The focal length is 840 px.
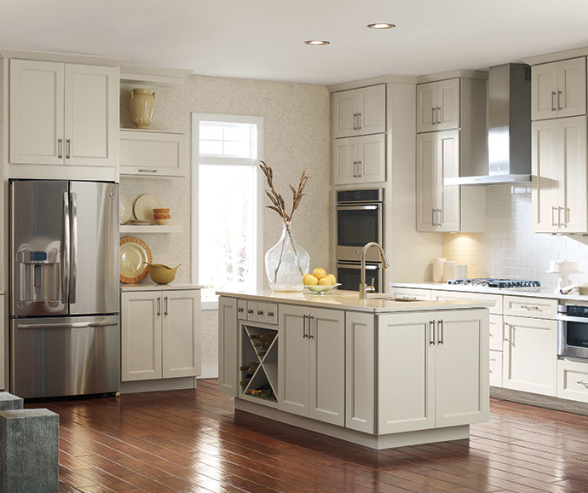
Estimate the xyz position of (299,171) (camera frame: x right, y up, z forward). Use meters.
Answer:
(0.05, 0.73, 8.28)

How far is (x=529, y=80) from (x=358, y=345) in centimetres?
329

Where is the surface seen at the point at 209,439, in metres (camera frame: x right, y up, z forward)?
(-0.53, -1.21, 5.28)

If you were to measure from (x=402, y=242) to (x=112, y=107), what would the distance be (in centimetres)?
286

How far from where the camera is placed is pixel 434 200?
7.70 metres

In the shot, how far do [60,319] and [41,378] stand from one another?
47 centimetres

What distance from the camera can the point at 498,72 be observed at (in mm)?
7141

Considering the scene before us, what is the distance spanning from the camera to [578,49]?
6.48m

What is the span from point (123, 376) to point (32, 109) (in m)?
2.25

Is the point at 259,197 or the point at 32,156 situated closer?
the point at 32,156

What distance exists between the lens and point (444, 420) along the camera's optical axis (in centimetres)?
509

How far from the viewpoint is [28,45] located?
6423 millimetres

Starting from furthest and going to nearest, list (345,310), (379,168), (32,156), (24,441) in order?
(379,168)
(32,156)
(345,310)
(24,441)

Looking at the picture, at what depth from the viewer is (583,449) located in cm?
504

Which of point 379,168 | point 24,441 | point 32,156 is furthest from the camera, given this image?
point 379,168

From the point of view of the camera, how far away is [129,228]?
7.15m

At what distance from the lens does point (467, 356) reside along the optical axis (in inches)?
204

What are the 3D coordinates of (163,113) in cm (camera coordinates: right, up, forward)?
(-118, 119, 760)

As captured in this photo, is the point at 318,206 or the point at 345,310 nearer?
the point at 345,310

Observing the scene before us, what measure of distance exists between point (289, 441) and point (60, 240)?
2549 mm

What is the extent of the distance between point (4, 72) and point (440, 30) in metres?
3.31

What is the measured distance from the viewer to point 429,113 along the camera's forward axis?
7692 mm

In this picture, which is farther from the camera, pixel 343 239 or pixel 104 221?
pixel 343 239
